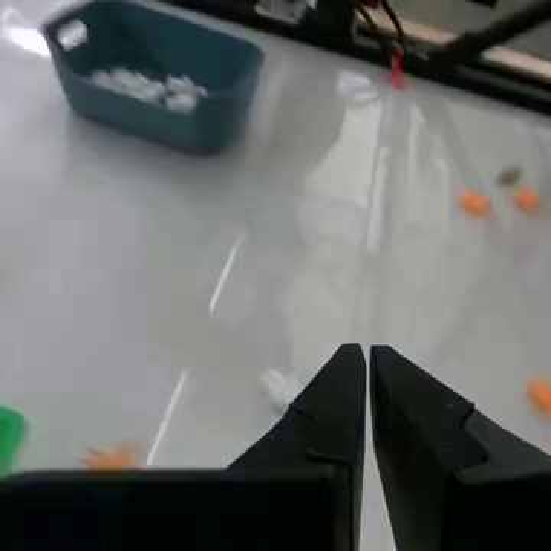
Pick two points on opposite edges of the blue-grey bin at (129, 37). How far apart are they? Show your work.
Actual span ≈ 15.0 cm
Edges: (47, 39), (250, 107)
Apparent span = √((250 - 47)² + (107 - 39)²) = 214 px
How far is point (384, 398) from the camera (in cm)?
8.6
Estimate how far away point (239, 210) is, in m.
0.358
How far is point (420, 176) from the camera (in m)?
0.439
